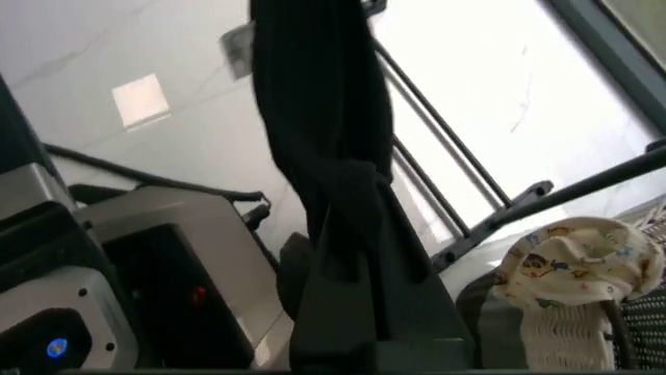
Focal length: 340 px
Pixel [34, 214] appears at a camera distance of 34.2 cm.
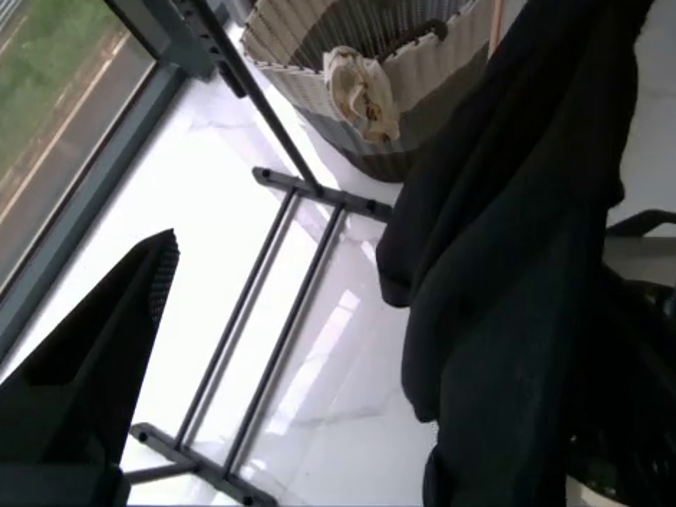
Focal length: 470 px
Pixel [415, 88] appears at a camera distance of 83.8 cm.
